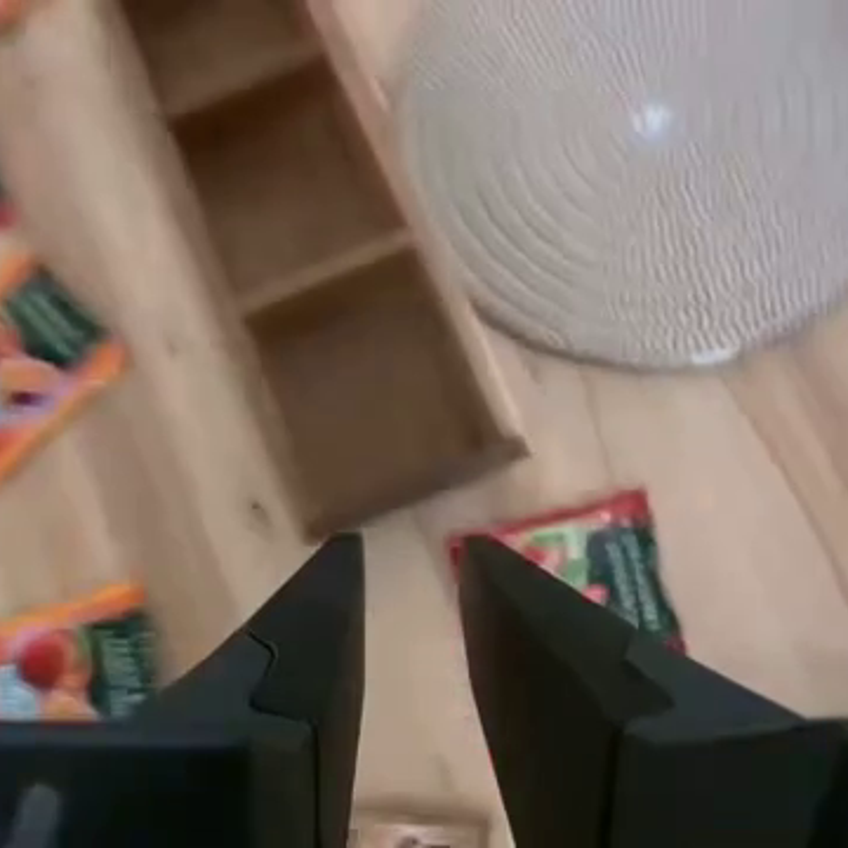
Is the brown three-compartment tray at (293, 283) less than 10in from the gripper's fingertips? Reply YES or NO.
YES
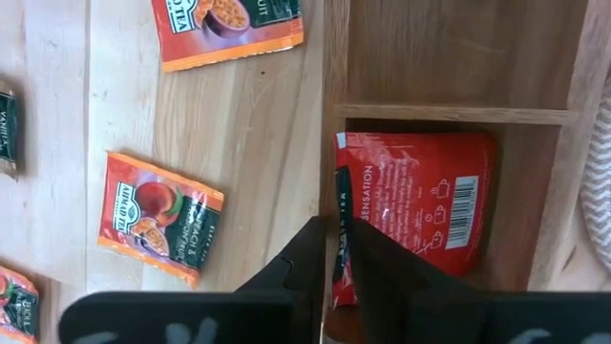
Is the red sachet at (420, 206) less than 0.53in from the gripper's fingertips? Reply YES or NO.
NO
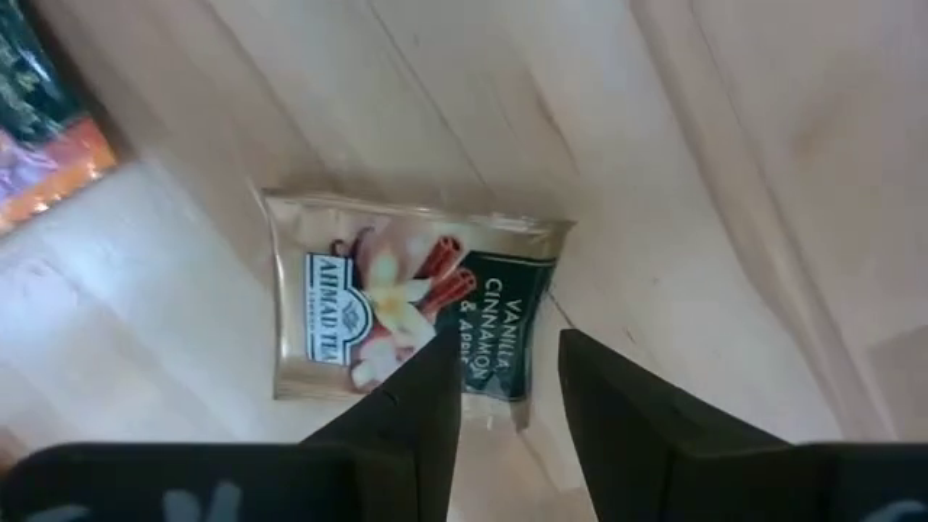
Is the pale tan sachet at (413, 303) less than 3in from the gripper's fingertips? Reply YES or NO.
YES
